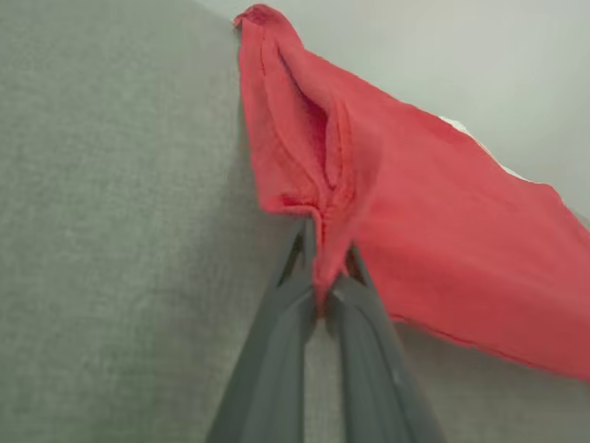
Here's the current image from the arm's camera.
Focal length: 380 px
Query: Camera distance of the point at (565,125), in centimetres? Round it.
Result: 61 centimetres
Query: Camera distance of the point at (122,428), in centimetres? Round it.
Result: 11 centimetres
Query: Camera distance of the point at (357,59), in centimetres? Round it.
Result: 50 centimetres
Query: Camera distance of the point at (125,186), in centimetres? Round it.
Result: 16 centimetres
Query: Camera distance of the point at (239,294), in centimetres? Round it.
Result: 16 centimetres
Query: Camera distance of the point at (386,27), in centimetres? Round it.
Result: 47 centimetres
